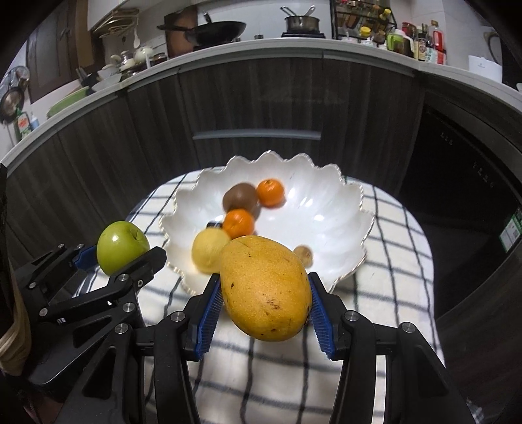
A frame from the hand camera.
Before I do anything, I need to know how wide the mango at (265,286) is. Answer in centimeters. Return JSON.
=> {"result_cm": 4.4}
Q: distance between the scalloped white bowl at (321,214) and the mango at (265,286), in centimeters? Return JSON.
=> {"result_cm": 24.6}
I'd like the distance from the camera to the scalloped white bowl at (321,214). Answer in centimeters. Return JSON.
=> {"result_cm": 31.3}
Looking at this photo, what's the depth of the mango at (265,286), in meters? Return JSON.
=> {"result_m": 0.089}
